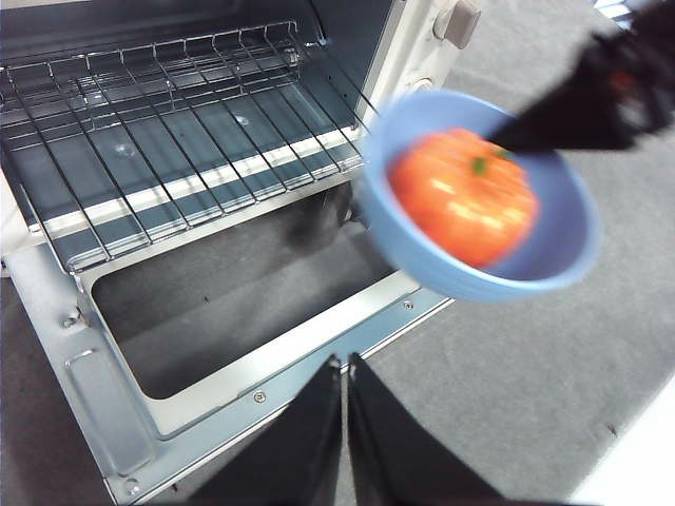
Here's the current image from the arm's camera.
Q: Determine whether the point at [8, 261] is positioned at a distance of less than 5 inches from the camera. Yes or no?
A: No
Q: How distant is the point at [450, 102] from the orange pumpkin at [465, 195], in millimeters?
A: 85 millimeters
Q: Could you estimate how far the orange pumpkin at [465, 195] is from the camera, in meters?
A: 0.252 meters
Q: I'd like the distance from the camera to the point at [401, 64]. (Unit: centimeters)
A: 36.9 centimeters
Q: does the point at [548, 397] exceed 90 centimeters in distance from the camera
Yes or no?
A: No
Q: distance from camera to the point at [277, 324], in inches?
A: 13.6 inches
